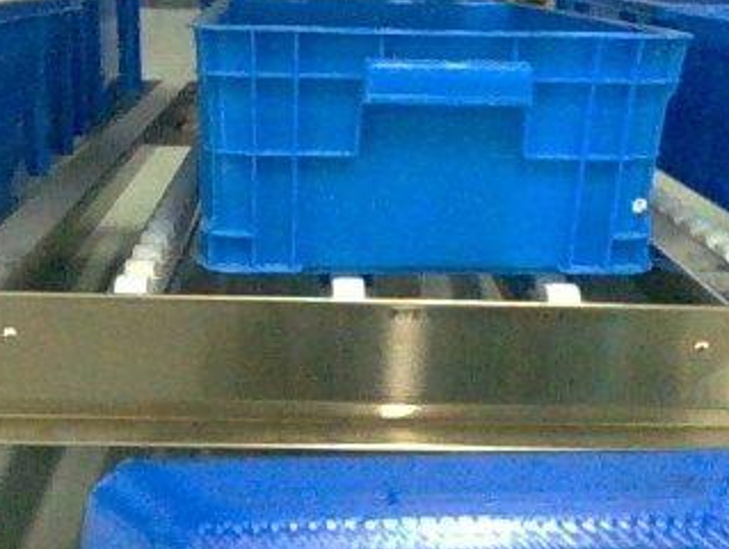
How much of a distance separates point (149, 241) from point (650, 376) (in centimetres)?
37.2

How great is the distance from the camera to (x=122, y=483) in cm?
7.9

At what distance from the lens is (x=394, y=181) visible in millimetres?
606

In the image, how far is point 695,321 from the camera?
0.552 m

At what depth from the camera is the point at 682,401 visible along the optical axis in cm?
57.5

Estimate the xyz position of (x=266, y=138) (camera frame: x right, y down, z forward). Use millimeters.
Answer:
(-63, -86, 586)

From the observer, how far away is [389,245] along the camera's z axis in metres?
0.623

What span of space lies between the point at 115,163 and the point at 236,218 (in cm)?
33.7

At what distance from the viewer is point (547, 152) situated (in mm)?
607

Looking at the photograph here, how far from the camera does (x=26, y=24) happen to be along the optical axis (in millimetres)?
761

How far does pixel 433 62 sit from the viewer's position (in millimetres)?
568

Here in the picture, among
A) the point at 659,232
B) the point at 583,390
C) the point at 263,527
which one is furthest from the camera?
the point at 659,232

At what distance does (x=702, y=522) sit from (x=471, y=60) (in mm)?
526

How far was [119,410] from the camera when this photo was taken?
551 mm

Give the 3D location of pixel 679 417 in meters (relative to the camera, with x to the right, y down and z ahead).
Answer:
(0.196, 0.090, 0.579)

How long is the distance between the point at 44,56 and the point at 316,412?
0.456 metres

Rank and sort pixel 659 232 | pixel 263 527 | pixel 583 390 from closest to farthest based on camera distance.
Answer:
pixel 263 527
pixel 583 390
pixel 659 232

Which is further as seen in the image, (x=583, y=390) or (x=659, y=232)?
(x=659, y=232)

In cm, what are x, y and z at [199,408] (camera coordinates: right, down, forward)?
(-10.0, 8.2, 55.2)

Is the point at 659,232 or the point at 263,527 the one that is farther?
the point at 659,232

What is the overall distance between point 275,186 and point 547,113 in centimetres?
17.9

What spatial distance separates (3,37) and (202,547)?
0.702 metres
